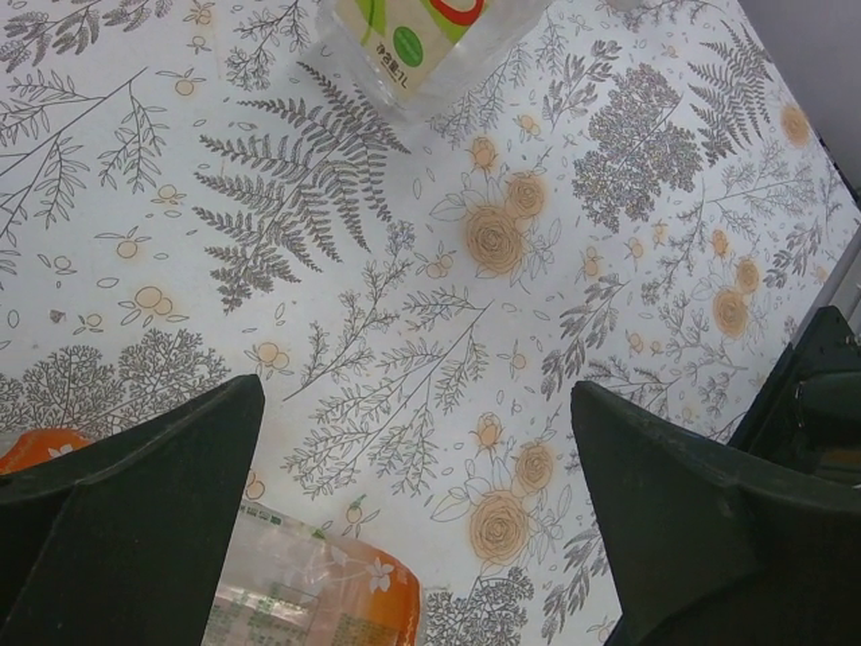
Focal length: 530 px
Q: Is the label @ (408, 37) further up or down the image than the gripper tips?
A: up
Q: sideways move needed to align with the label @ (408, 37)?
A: 0.005 m left
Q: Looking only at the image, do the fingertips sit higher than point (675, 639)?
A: yes
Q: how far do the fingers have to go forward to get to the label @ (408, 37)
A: roughly 0.162 m
